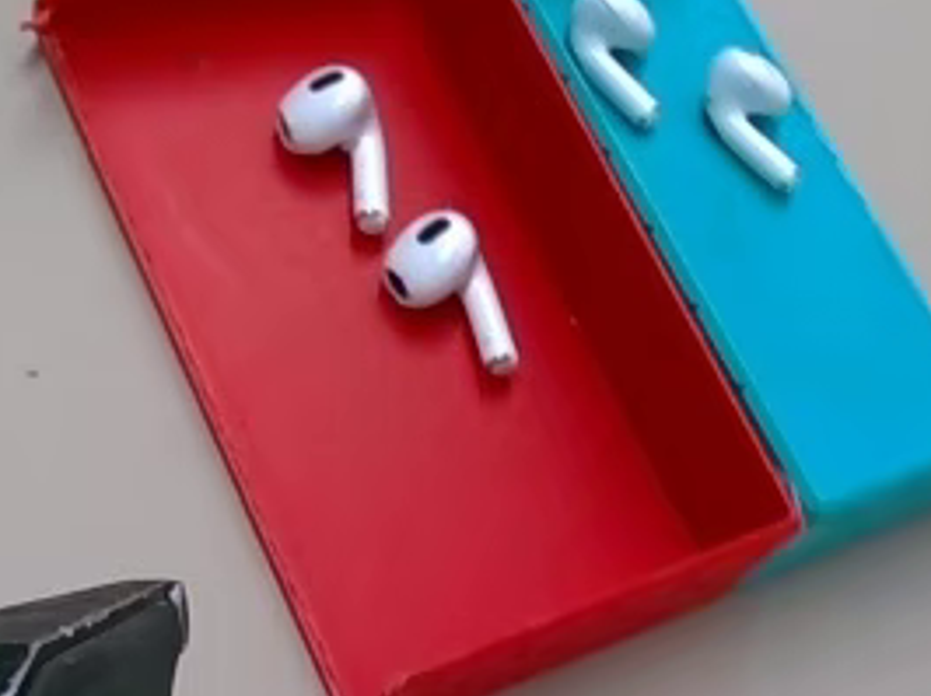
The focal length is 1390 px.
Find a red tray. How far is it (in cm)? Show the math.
Pixel: (470, 529)
Edges: (173, 332), (595, 145)
Apparent size = sqrt((595 - 173)^2 + (332 - 145)^2) = 462 px
Actual size ≈ 7.9 cm
Distance = focal length * actual size / apparent size = 1390 * 7.9 / 462 = 23.8 cm
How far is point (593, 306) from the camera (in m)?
0.250
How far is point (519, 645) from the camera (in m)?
0.204
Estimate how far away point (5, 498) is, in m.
0.217
